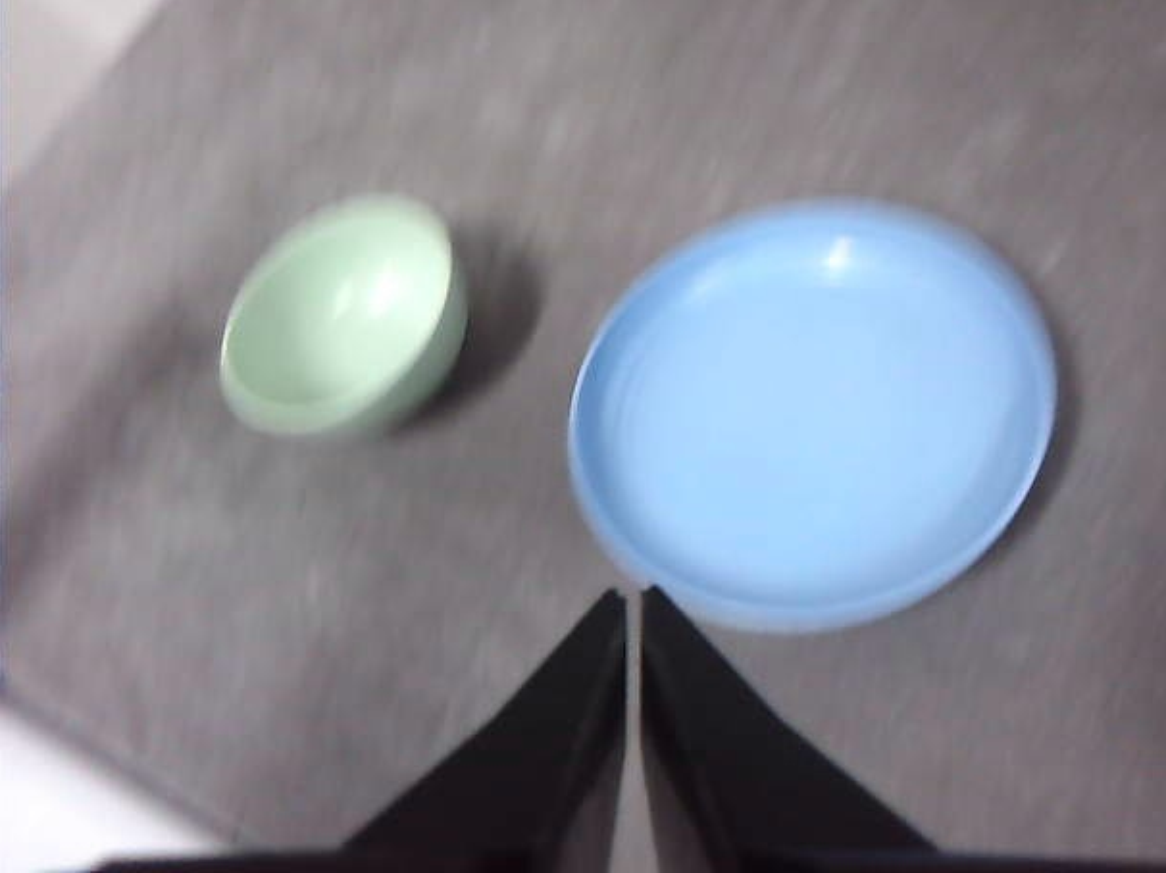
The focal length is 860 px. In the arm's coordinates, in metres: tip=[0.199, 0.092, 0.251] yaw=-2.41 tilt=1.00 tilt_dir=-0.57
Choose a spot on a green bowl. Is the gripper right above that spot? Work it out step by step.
Green bowl: at (345, 316)
Going straight down, the gripper lands at: (880, 835)
Gap right in the image: about -0.258 m
Gap up in the image: about 0.280 m
Image right, in the arm's axes = (cos(yaw), sin(yaw)) = (cos(-2.41), sin(-2.41)) = (-0.744, -0.668)
Image up, in the arm's axes = (-sin(yaw), cos(yaw)) = (0.668, -0.744)
Move = gap right * image right + gap up * image up = -0.258 * (-0.744, -0.668) + 0.280 * (0.668, -0.744) = (0.379, -0.036) m
New position = tip + move = (0.199, 0.092) + (0.379, -0.036) = (0.578, 0.056) m
Length of the move = sqrt(0.379^2 + (-0.036)^2) = 0.381 m
Lined up (within 0.02 m)? 0.381 >= 0.02, so no
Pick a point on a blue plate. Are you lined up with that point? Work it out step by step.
Blue plate: at (814, 412)
Going straight down, the gripper lands at: (880, 835)
Gap right in the image: about -0.001 m
Gap up in the image: about 0.168 m
Image right, in the arm's axes = (cos(yaw), sin(yaw)) = (cos(-2.41), sin(-2.41)) = (-0.744, -0.668)
Image up, in the arm's axes = (-sin(yaw), cos(yaw)) = (0.668, -0.744)
Move = gap right * image right + gap up * image up = -0.001 * (-0.744, -0.668) + 0.168 * (0.668, -0.744) = (0.113, -0.124) m
New position = tip + move = (0.199, 0.092) + (0.113, -0.124) = (0.312, -0.032) m
Length of the move = sqrt(0.113^2 + (-0.124)^2) = 0.168 m
Lined up (within 0.02 m)? 0.168 >= 0.02, so no
